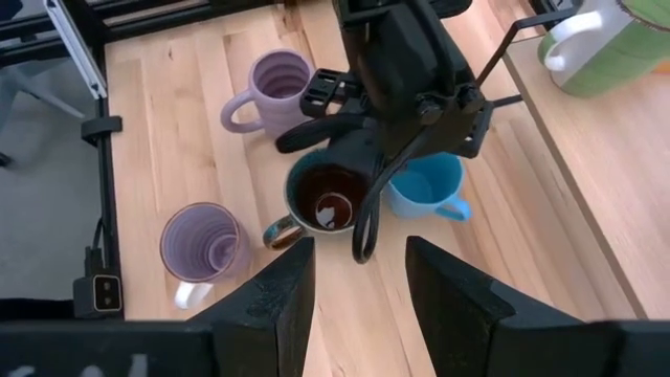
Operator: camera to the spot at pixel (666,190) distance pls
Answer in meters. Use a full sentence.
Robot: From the viewpoint of this photo, the spot at pixel (666,190) is 0.32 metres away.
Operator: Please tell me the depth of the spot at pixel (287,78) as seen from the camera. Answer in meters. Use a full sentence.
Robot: Measured from the camera, the spot at pixel (287,78) is 0.46 metres away.
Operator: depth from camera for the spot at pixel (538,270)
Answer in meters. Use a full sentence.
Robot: The spot at pixel (538,270) appears at a camera distance of 0.44 metres.
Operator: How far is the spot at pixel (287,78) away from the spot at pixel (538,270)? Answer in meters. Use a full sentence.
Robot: The Euclidean distance from the spot at pixel (287,78) to the spot at pixel (538,270) measures 0.42 metres.
